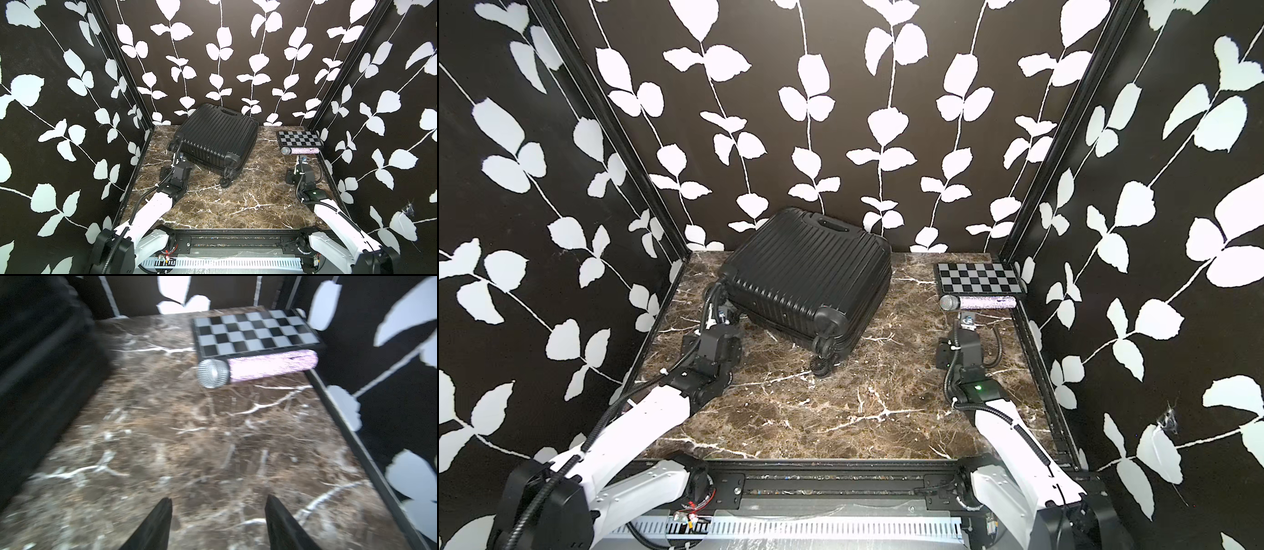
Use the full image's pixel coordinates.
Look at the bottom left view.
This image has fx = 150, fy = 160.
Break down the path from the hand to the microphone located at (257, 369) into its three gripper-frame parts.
To touch the microphone located at (257, 369), the robot must shift its gripper 75 mm right, 32 mm up and 232 mm forward.
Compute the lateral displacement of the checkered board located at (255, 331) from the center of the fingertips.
The side-to-side move that centers the gripper on the checkered board located at (255, 331) is 86 mm right.
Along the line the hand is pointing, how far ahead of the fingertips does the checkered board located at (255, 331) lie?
Moving straight along its axis, the tool tip reaches the level of the checkered board located at (255, 331) after 330 mm.
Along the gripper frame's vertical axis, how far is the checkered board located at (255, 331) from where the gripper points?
In the gripper's frame, the checkered board located at (255, 331) sits relative to its pointing line, up or down, at 92 mm up.
